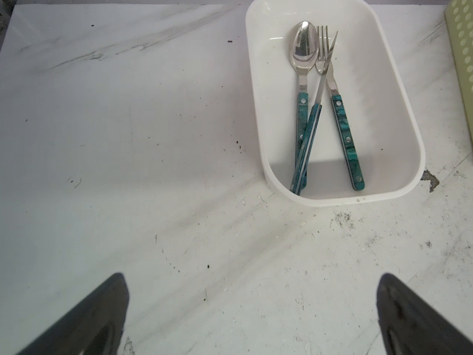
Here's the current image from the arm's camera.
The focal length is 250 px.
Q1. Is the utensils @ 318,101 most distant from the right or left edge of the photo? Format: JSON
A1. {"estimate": "left"}

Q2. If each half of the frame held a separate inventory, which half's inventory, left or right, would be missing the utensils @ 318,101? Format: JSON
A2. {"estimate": "left"}

